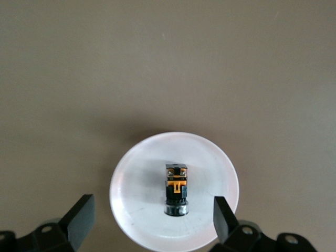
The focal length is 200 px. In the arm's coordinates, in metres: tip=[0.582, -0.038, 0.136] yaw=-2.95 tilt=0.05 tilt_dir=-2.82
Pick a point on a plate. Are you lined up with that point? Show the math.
Plate: pixel (136, 210)
Going straight down, the gripper lands at: (156, 157)
Offset right in the image ~ -0.032 m
Offset up in the image ~ -0.082 m
Image right, in the arm's axes = (cos(yaw), sin(yaw)) = (cos(-2.95), sin(-2.95)) = (-0.982, -0.190)
Image up, in the arm's axes = (-sin(yaw), cos(yaw)) = (0.190, -0.982)
Move = offset right * image right + offset up * image up = -0.032 * (-0.982, -0.190) + (-0.082) * (0.190, -0.982) = (0.016, 0.087) m
Target = tip + move = (0.582, -0.038) + (0.016, 0.087) = (0.598, 0.049) m
Distance to move = sqrt(0.016**2 + 0.087**2) = 0.088 m
Lined up (within 0.02 m)? 0.088 >= 0.02, so no
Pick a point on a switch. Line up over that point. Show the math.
Switch: pixel (176, 189)
Going straight down, the gripper lands at: (156, 157)
Offset right in the image ~ 0.026 m
Offset up in the image ~ -0.035 m
Image right, in the arm's axes = (cos(yaw), sin(yaw)) = (cos(-2.95), sin(-2.95)) = (-0.982, -0.190)
Image up, in the arm's axes = (-sin(yaw), cos(yaw)) = (0.190, -0.982)
Move = offset right * image right + offset up * image up = 0.026 * (-0.982, -0.190) + (-0.035) * (0.190, -0.982) = (-0.032, 0.029) m
Target = tip + move = (0.582, -0.038) + (-0.032, 0.029) = (0.550, -0.009) m
Distance to move = sqrt((-0.032)**2 + 0.029**2) = 0.043 m
Lined up before moving (within 0.02 m)? 0.043 >= 0.02, so no
